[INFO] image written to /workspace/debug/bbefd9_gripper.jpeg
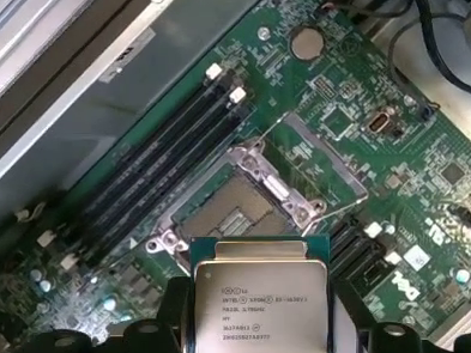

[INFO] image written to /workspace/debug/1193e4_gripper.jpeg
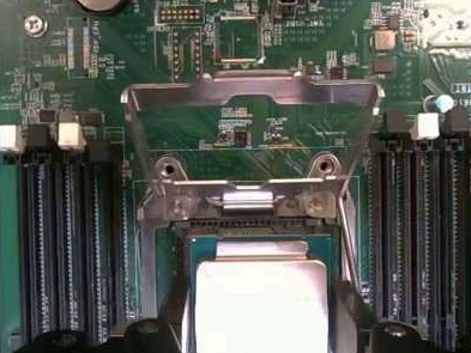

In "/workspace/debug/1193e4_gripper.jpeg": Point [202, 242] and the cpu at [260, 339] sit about 0.033 m from each other.
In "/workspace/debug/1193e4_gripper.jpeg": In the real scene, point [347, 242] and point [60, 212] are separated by 0.101 m, point to point.
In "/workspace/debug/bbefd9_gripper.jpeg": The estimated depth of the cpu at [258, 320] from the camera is 0.139 m.
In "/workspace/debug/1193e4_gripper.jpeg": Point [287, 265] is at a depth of 0.140 m.
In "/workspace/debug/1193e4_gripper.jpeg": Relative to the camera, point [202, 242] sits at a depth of 0.150 m.
